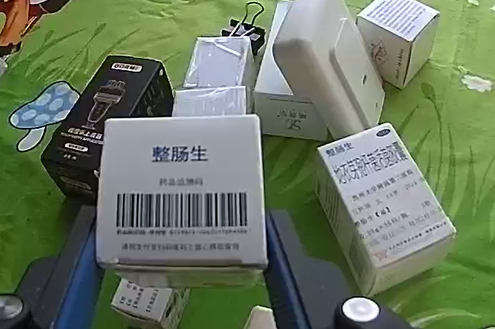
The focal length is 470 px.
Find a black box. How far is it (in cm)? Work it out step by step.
Pixel: (124, 88)
Opposite edges: (55, 180), (159, 62)
Span in pixels = √((159 − 55)² + (180 − 62)²) = 157 px
Real span ≈ 9.0 cm
Depth = focal length × real span ÷ span in pixels = 470 × 9.0 ÷ 157 = 26.9 cm
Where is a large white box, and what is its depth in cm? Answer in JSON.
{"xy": [387, 219], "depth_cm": 18.0}
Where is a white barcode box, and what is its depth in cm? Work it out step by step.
Pixel: (179, 199)
Opposite edges: (97, 205), (263, 200)
Span in pixels = √((263 − 97)² + (205 − 200)²) = 166 px
Real span ≈ 3.7 cm
Depth = focal length × real span ÷ span in pixels = 470 × 3.7 ÷ 166 = 10.5 cm
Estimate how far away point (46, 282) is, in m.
0.083
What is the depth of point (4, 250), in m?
0.249
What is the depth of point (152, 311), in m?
0.182
